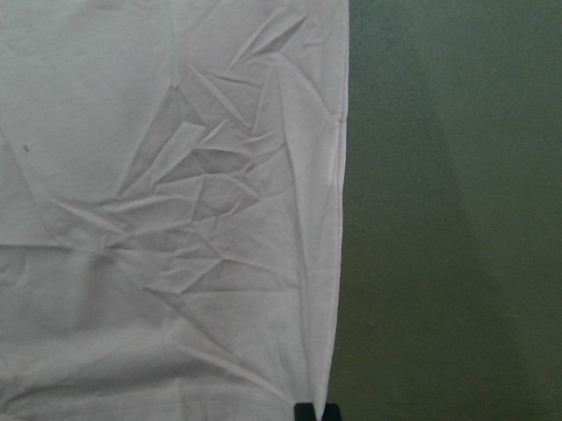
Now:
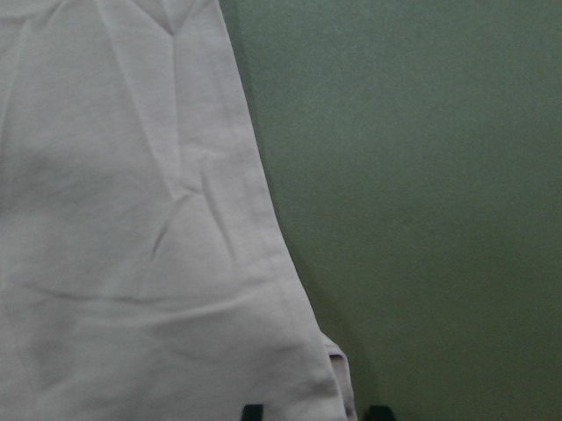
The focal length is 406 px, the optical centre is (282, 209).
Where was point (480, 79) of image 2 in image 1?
out of view
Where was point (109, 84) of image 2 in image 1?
out of view
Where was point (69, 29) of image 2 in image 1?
out of view
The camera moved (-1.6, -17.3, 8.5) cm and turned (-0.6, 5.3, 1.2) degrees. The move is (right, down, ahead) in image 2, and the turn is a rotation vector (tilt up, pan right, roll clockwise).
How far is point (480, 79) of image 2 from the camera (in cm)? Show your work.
Same point in image 1: out of view, so can't triangulate
Estimated depth ~ 15.9 cm
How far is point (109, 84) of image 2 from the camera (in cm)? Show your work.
Same point in image 1: out of view, so can't triangulate
Estimated depth ~ 16.3 cm
